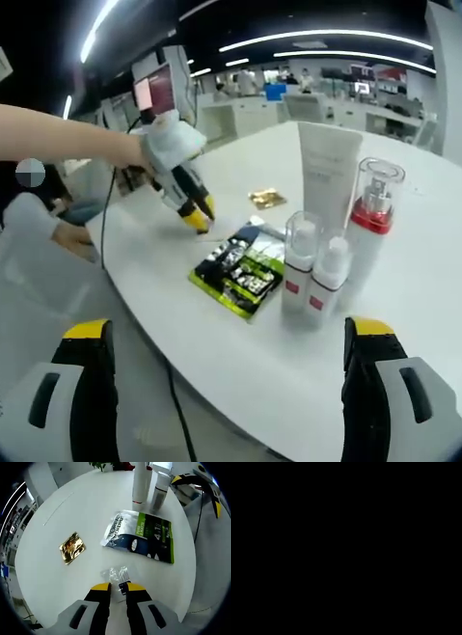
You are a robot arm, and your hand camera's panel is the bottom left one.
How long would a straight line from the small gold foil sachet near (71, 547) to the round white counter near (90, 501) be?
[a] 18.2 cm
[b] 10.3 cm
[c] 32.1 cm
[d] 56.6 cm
[a] 18.2 cm
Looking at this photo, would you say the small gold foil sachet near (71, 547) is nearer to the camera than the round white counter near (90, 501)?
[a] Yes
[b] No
[a] Yes
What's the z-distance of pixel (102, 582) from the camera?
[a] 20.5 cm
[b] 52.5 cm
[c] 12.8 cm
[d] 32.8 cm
[c] 12.8 cm
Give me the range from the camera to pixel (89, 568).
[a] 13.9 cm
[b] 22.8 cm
[a] 13.9 cm
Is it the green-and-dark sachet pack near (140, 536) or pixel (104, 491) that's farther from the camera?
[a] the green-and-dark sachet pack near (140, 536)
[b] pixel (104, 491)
[b] pixel (104, 491)
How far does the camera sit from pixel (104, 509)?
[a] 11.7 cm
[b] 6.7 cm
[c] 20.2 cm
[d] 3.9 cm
[c] 20.2 cm
